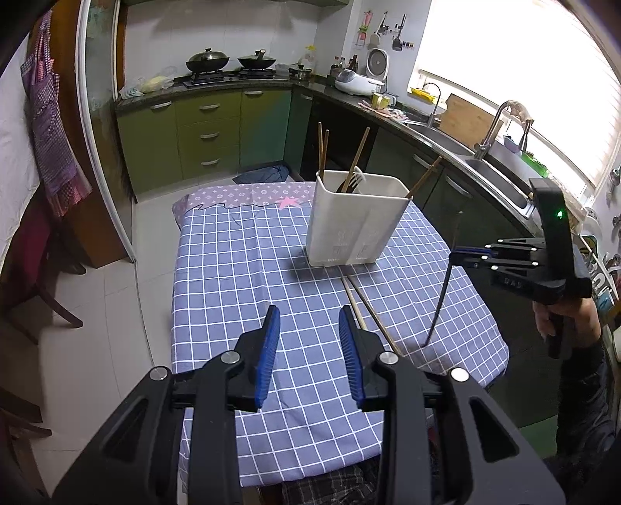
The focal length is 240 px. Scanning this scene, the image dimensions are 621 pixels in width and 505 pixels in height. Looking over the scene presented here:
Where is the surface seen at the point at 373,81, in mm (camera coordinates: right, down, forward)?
(451, -1188, 1279)

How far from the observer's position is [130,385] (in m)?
0.717

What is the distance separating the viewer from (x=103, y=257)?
1.032 meters

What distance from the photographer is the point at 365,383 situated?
0.068m

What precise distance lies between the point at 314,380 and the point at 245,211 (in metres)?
0.357

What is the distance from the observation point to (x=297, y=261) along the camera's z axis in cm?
42.2

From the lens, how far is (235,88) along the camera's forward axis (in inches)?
49.99

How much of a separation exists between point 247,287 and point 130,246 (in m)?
1.153

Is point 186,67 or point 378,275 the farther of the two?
point 186,67

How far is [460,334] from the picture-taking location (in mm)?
362

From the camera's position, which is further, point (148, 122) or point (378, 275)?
point (148, 122)

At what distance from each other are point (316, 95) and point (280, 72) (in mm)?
740

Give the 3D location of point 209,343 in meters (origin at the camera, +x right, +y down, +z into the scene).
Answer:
(-0.137, 0.125, 0.297)

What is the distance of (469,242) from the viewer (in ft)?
2.692

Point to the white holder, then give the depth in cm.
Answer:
(357, 222), 34.6 cm

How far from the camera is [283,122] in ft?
5.510

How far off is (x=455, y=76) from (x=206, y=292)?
5.711 feet

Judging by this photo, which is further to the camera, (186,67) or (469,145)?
(186,67)
